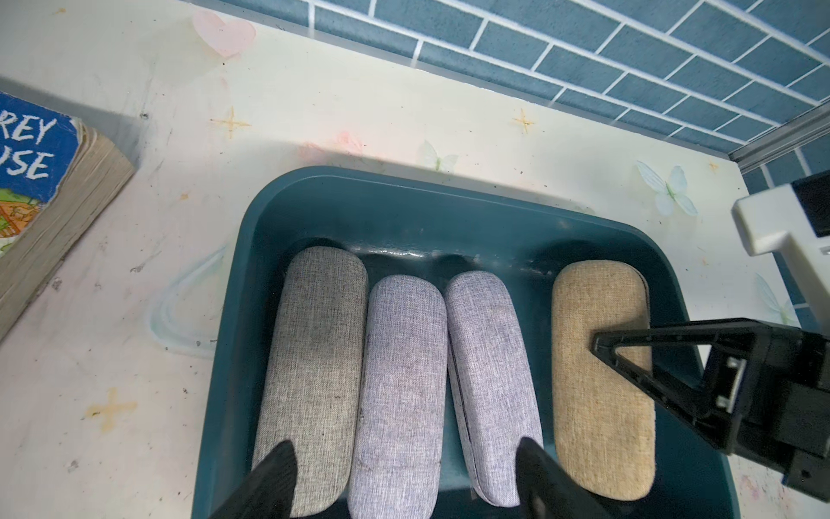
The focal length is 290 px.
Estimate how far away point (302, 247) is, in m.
0.229
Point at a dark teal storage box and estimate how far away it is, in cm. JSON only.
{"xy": [430, 231], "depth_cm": 24.4}
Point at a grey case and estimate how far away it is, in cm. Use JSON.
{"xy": [491, 382], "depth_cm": 20.8}
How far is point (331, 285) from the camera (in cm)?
20.3
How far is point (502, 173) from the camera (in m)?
0.328
